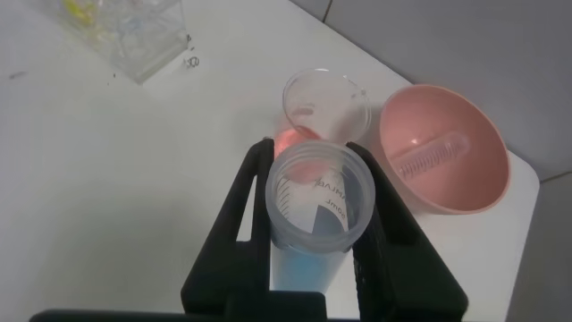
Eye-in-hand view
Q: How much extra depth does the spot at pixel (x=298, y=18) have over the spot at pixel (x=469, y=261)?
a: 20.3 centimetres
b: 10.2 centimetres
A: b
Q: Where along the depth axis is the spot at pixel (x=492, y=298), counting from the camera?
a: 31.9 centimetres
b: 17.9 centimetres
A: a
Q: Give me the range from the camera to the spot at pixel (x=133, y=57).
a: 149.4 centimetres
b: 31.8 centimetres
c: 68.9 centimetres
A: b
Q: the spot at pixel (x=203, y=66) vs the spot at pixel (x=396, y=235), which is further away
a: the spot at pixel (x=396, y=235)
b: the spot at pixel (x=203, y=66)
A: b
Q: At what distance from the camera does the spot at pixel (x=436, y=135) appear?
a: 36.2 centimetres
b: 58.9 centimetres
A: a
